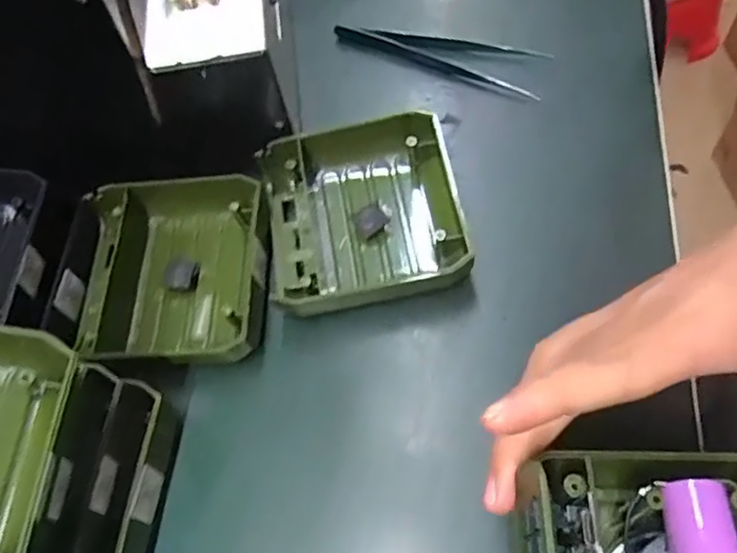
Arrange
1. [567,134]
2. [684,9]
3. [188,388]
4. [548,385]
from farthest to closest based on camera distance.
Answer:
[684,9] > [567,134] > [188,388] > [548,385]

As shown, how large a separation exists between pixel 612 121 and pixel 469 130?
0.076 metres

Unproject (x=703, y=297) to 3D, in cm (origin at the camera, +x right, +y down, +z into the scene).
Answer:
(10.8, 0.7, 20.1)

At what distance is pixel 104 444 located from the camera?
242mm

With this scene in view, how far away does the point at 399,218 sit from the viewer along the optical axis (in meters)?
0.309

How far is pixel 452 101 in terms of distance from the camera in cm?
34.1

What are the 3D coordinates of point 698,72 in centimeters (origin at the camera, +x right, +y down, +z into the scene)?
(71.0, -43.8, 134.2)

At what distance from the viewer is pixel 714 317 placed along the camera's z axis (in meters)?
0.196

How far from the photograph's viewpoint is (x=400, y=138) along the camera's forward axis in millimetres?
309

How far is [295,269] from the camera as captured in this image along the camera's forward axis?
29.8cm

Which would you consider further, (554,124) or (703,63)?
(703,63)

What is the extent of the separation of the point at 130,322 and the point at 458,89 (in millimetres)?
211

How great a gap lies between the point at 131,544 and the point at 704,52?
1.464m

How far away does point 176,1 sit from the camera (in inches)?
11.24

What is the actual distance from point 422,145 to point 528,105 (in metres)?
0.071

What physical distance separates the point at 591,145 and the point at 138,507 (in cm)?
27.7

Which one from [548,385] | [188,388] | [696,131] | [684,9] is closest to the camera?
[548,385]

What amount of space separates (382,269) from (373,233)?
18 mm

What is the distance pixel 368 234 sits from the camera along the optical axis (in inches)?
11.88

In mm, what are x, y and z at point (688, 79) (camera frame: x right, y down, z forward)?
(691, -427, 1350)

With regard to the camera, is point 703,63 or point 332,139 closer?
point 332,139

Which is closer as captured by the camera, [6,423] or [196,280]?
[6,423]

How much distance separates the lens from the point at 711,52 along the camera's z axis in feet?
4.324
